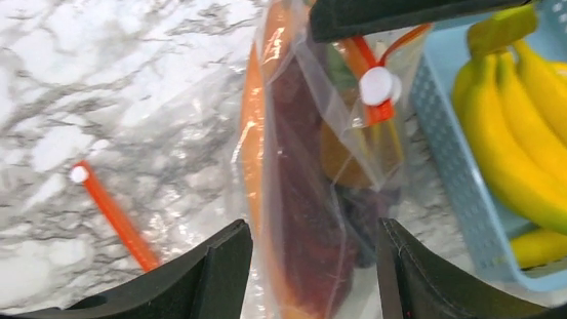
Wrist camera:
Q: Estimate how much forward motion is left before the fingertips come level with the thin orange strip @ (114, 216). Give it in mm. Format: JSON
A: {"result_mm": 118}
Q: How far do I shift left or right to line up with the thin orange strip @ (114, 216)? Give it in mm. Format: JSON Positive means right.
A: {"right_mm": -182}
